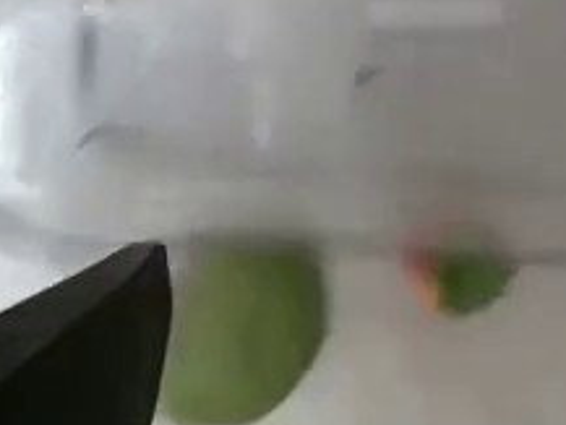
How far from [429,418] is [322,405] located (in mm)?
37

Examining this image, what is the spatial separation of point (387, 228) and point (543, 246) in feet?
0.181

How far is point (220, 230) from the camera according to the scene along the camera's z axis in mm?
272

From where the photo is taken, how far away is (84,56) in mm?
261

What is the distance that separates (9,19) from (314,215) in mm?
111

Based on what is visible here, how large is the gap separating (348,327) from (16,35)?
0.138 meters

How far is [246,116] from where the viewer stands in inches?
10.52

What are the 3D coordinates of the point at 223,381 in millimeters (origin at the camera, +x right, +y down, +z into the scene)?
(-18, 52, 270)

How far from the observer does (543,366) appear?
0.950 feet

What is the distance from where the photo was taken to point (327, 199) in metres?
0.274

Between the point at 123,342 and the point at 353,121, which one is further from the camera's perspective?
the point at 353,121

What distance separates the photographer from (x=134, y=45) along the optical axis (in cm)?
26.1

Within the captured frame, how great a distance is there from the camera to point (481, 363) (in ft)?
0.943

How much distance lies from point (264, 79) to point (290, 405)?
10.6 cm

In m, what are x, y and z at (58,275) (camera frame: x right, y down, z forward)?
(-0.068, 0.019, 0.271)

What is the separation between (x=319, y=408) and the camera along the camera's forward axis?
28.4cm

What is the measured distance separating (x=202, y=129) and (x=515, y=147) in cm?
10.3

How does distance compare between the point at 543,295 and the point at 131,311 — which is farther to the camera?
the point at 543,295

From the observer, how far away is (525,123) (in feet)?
0.907

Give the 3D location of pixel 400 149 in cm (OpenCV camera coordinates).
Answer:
(3.9, -2.1, 27.4)
